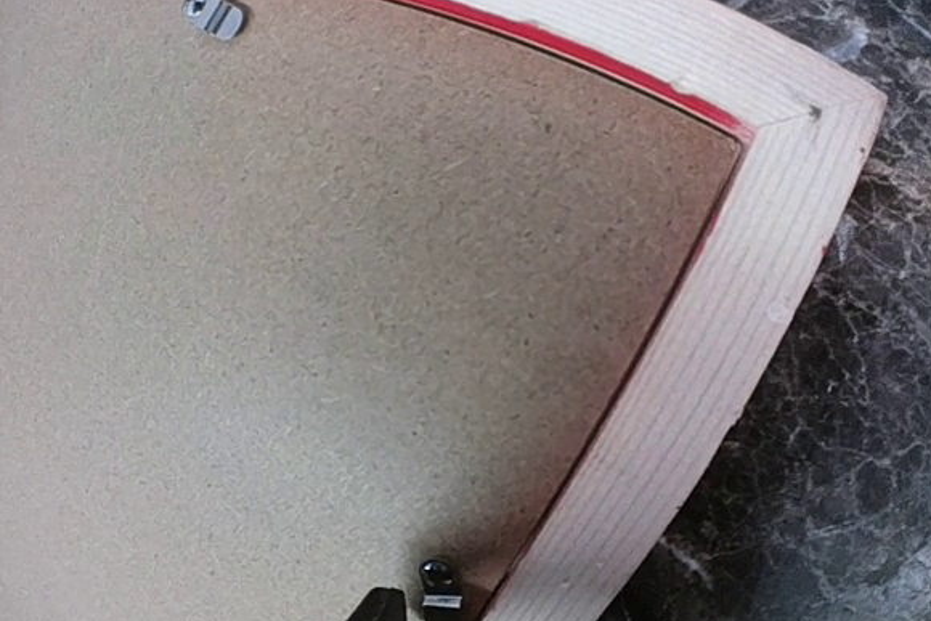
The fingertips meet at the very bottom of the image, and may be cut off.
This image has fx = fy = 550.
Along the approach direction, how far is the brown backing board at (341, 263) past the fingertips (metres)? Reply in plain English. The forward distance from the fingertips along the tool axis to the brown backing board at (341, 263) is 0.030 m.
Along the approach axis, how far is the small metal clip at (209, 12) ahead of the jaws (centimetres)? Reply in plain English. Projected onto the approach axis, the distance from the fingertips to the small metal clip at (209, 12) comes to 5.7 cm.
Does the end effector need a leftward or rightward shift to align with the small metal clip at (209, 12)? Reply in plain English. Horizontally, the small metal clip at (209, 12) is offset from the gripper to the left.
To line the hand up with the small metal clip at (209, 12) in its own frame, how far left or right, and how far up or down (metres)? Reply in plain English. In the gripper frame, pointing the fingers straight at the small metal clip at (209, 12) calls for a shift of 0.066 m left and 0.110 m up.
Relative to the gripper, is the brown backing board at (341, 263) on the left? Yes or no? yes
